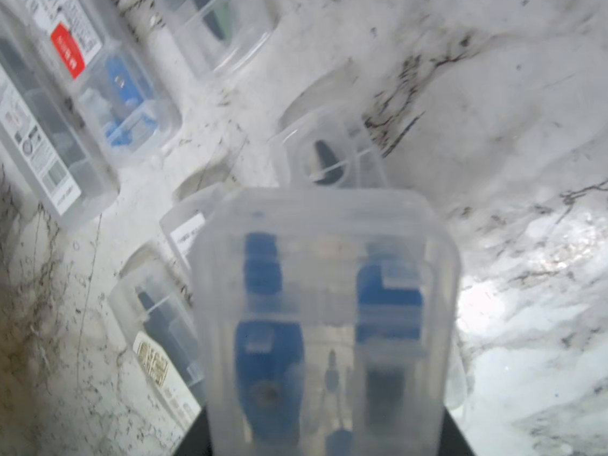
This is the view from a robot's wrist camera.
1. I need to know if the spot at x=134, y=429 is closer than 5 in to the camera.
No.
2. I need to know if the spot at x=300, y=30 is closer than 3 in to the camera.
No.
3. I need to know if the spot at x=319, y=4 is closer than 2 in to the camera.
No.
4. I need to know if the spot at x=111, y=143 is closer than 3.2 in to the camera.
No.
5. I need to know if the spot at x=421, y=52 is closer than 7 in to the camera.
Yes.
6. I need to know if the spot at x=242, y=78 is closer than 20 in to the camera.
Yes.
